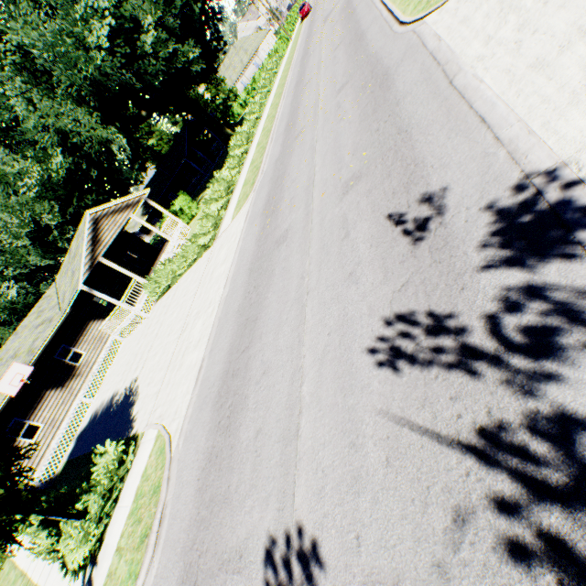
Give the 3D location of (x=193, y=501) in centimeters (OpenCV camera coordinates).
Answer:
(-209, 439, 618)

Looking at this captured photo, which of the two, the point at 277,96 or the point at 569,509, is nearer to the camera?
the point at 569,509

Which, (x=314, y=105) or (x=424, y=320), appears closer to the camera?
(x=424, y=320)

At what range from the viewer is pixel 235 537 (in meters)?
4.82

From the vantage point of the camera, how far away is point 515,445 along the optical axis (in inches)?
109

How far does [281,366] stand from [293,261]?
317 centimetres

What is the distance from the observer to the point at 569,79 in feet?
14.1

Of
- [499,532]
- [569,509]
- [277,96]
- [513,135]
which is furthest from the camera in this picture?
[277,96]

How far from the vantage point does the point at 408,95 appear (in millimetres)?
7863

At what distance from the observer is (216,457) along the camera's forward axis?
6.30 meters

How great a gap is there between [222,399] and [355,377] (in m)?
4.14

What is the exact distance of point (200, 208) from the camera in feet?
95.3

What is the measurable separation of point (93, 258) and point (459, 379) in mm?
22755

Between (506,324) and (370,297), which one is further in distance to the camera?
(370,297)

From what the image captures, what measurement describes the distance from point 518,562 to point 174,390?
380 inches

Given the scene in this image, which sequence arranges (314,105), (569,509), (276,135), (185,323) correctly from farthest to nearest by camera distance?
(276,135)
(314,105)
(185,323)
(569,509)

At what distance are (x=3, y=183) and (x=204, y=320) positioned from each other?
5209cm

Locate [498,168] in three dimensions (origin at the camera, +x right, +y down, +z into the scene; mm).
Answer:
(3143, -1911, 4480)

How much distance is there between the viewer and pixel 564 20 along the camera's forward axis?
4.89 metres

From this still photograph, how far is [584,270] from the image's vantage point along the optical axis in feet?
9.98

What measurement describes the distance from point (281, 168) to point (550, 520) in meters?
14.2

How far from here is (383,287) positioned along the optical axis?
16.7 ft

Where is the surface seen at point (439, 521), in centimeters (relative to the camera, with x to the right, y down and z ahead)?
(146, 229, 293)
